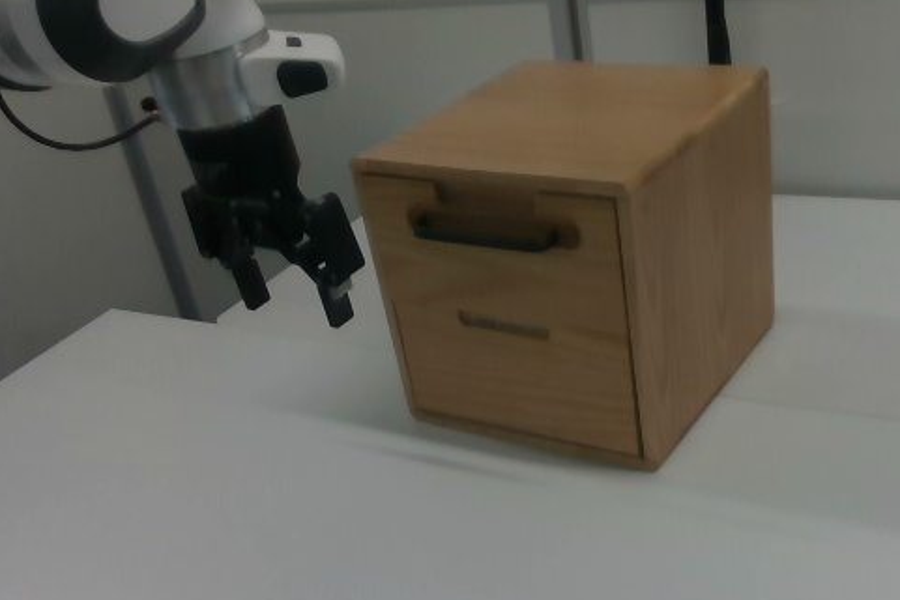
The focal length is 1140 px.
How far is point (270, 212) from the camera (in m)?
0.82
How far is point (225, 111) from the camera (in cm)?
75.3
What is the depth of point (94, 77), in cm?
66.0
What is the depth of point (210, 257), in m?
0.89
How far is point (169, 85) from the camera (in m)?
0.74
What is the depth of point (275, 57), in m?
0.75
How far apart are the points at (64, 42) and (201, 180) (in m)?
0.17
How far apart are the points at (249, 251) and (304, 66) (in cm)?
18.4
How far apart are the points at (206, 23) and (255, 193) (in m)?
0.12
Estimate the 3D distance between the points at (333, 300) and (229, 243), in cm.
9.3
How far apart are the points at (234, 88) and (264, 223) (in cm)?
10.4
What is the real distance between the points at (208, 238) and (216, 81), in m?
0.17
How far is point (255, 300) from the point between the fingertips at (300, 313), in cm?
4.5
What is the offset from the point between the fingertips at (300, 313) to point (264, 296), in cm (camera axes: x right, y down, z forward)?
-3.4, -1.6, 2.4
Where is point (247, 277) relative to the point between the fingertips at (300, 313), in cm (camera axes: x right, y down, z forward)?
-4.3, -2.9, 0.5
